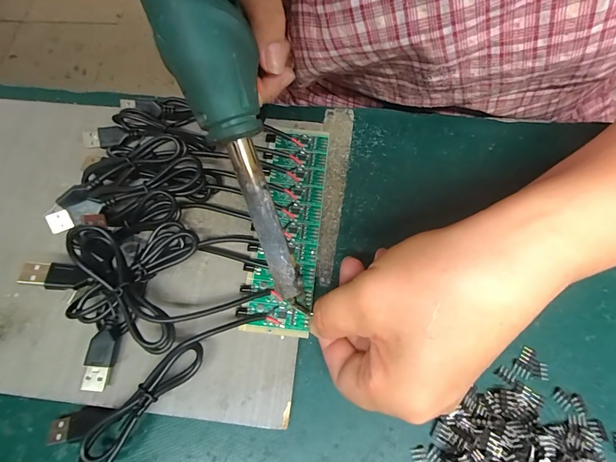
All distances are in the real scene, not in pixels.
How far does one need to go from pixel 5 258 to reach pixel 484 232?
0.282 metres

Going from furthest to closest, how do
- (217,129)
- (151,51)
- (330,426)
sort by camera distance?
1. (151,51)
2. (330,426)
3. (217,129)

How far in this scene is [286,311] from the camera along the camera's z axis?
208mm

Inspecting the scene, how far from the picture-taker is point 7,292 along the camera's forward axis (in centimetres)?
21.6

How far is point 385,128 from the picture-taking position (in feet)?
0.855

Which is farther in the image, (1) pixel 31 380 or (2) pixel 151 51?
(2) pixel 151 51

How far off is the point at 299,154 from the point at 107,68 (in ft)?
4.523

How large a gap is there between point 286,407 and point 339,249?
10.0 cm

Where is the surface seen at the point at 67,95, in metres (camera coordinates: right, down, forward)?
(-0.195, -0.110, 0.278)

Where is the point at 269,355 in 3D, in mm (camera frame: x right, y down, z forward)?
(-23, 73, 201)

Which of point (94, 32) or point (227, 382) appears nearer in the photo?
point (227, 382)

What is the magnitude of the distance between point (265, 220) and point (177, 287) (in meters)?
0.088

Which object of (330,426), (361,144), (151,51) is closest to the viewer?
(330,426)

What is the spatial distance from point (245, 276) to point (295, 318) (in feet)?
0.134

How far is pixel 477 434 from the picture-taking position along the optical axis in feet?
0.595

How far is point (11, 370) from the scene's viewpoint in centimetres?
20.1

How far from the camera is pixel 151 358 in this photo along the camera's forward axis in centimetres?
20.3

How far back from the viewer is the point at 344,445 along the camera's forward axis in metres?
0.190

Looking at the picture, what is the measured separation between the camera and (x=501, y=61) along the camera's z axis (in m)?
0.196

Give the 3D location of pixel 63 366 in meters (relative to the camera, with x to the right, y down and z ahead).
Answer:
(-0.144, 0.080, 0.202)

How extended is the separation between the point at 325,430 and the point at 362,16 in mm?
232

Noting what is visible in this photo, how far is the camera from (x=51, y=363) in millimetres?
202

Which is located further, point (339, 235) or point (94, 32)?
point (94, 32)
